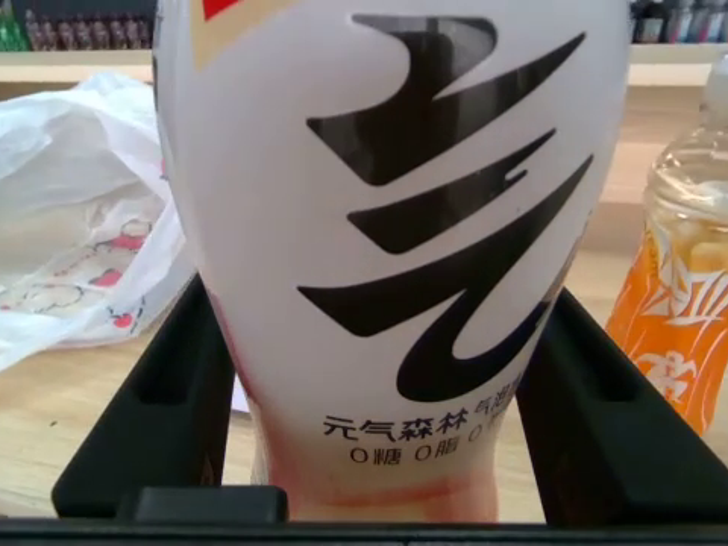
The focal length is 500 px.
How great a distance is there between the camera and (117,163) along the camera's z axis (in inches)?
22.44

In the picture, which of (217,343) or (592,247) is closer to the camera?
(217,343)

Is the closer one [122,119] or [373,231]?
[373,231]

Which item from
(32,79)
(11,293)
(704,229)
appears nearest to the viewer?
(704,229)

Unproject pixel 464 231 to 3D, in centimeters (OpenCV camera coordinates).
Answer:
(1.3, -0.5, 6.4)

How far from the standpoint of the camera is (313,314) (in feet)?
0.225

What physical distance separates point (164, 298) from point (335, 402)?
1.288 feet

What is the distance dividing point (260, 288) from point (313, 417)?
2.5 cm

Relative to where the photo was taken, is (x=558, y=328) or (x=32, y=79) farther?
(x=32, y=79)

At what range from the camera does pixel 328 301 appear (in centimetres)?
6.7

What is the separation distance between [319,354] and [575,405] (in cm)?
4.3

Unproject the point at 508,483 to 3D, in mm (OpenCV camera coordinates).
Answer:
(88, 129, 307)

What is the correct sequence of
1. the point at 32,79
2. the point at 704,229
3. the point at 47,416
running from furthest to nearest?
the point at 32,79 → the point at 47,416 → the point at 704,229

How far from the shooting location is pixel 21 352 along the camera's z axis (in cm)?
35.6

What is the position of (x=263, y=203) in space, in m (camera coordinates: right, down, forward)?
(-0.013, -0.009, 0.061)

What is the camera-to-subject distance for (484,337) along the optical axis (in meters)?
0.075

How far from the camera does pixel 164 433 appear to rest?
72mm

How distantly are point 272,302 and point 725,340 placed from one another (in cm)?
29.1

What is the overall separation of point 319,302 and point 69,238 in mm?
609

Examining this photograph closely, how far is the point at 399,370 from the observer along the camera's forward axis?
0.074 meters

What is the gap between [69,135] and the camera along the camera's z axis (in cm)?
51.8

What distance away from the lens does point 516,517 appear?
0.287m

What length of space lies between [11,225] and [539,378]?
2.147 ft
